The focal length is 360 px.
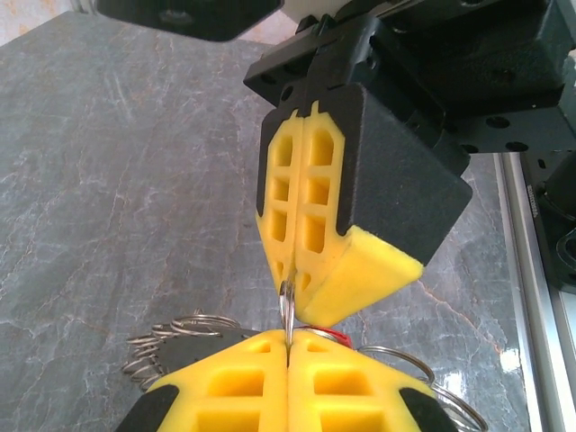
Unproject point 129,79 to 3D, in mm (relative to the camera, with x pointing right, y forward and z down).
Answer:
(-211, 480, -187)

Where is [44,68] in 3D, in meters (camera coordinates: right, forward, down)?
(-0.334, 0.490, -0.207)

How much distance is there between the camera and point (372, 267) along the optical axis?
3.85 inches

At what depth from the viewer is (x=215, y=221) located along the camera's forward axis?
0.325 m

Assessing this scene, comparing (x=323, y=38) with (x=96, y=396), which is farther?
(x=96, y=396)

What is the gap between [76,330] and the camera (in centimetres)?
25.5

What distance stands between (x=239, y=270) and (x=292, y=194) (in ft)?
0.629

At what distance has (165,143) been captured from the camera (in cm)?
39.4

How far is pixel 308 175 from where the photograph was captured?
0.105 m

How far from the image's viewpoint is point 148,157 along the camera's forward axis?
37.8 cm

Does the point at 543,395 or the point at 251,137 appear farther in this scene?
the point at 251,137

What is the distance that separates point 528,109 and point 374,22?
0.048 metres

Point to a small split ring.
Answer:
[287,301]

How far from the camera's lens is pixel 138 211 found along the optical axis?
1.079 ft

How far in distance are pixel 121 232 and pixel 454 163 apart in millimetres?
281

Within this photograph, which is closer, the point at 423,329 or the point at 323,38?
the point at 323,38

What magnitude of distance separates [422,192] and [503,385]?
0.215m

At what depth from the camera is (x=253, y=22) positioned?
10.1 centimetres
